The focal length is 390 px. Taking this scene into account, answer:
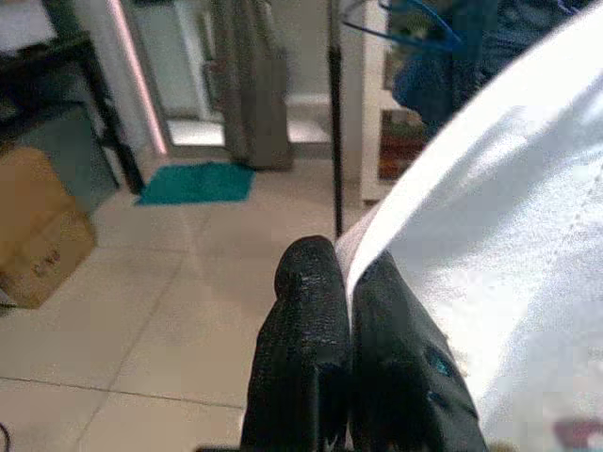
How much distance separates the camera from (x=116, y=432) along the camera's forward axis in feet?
2.736

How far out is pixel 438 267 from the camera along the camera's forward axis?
3.92 inches

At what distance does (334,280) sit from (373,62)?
109.4 cm

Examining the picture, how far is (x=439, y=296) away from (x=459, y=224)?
2.3cm

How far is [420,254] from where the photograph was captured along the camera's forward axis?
9.5cm

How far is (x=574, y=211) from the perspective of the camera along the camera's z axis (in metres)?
0.093

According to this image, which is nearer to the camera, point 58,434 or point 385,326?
point 385,326

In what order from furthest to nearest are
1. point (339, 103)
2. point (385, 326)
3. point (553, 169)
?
point (339, 103)
point (553, 169)
point (385, 326)

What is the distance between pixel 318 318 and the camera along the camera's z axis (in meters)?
0.063

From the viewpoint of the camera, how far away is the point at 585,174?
0.093 m

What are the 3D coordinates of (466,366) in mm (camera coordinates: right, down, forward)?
(46, 40, 110)

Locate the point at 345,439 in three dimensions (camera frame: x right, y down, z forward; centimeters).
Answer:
(0.6, 3.4, 6.1)

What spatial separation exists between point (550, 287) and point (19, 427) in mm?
1094

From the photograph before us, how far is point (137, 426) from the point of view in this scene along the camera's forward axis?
84.0 centimetres

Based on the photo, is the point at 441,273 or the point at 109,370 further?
the point at 109,370

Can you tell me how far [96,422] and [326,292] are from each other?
3.282 ft

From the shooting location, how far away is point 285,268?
0.077 meters
